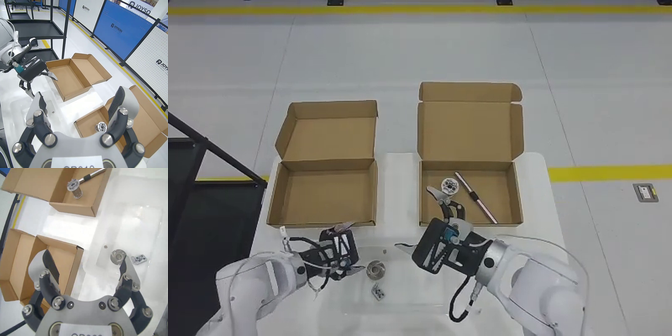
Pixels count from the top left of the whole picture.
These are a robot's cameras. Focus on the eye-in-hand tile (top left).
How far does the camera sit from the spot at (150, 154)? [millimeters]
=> 339 millimeters
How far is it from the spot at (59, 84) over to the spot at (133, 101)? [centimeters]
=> 51.6 centimeters
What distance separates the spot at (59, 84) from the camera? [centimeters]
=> 54.4 centimeters
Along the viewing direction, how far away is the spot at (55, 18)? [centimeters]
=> 235.6 centimeters
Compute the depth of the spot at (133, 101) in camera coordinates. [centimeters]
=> 8.1 centimeters
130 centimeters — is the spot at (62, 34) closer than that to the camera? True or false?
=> true
